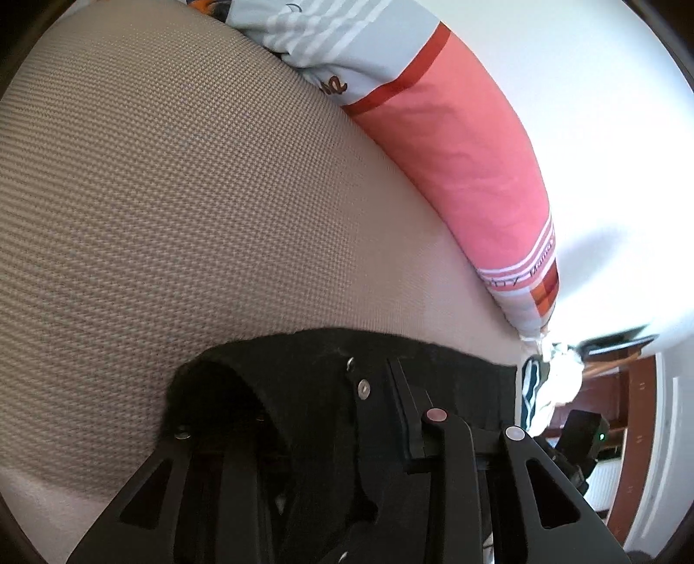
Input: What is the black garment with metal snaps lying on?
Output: a tan textured surface
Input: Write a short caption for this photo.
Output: Gripper over a dark garment
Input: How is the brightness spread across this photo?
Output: The wall at the upper right is very bright, while the black fabric and gripper at the bottom are dark.
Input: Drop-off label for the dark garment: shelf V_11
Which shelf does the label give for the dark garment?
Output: The label gives shelf V_11 for the dark garment.
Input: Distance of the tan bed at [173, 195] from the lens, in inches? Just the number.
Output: 3.3
